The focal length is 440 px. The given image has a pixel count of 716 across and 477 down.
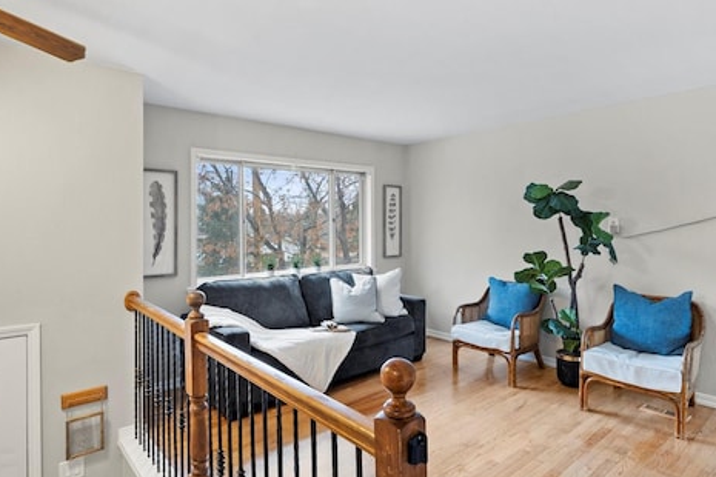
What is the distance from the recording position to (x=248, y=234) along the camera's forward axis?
14.7 ft

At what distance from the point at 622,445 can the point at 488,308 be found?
1.86 meters

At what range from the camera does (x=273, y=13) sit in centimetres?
221

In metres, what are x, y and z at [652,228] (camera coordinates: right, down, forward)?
(2.48, -0.08, 3.62)

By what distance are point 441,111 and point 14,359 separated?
11.9 ft

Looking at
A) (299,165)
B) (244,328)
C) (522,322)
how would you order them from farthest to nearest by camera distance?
1. (299,165)
2. (522,322)
3. (244,328)

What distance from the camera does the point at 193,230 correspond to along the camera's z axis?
13.1 feet

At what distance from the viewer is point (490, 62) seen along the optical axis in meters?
2.85

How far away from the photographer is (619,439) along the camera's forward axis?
279cm

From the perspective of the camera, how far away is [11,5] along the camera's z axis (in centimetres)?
217

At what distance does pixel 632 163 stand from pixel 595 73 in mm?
1114

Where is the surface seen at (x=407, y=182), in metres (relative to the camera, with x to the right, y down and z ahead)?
(0.66, -0.74, 5.81)

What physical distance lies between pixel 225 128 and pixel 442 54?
2.34 metres

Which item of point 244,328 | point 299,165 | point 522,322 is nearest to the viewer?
point 244,328

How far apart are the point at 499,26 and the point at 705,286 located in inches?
105

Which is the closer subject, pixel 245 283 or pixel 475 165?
pixel 245 283

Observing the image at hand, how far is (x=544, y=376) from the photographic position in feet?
13.2

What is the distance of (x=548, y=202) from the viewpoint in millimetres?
3682

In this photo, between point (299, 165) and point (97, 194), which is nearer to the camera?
point (97, 194)

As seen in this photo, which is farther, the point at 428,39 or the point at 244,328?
the point at 244,328

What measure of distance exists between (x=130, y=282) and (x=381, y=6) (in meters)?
2.29

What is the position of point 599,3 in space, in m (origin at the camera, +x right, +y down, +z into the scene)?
(1.17, -1.13, 2.11)

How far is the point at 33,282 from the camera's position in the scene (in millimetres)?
2598
